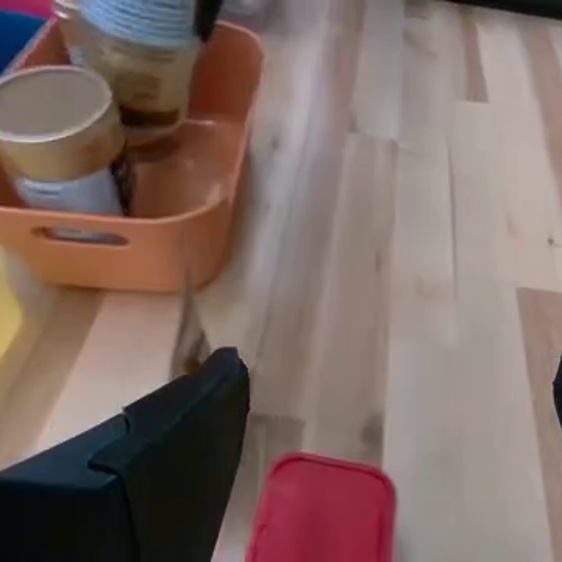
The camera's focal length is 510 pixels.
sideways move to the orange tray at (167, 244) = left: 110 millimetres
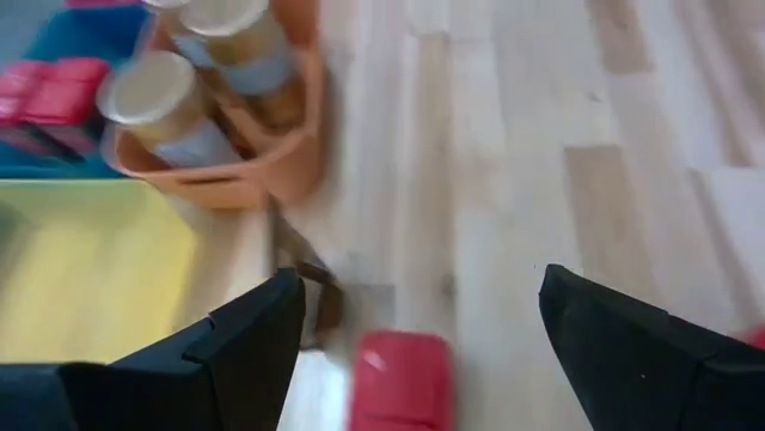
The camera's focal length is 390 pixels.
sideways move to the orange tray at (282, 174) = left: 85 millimetres
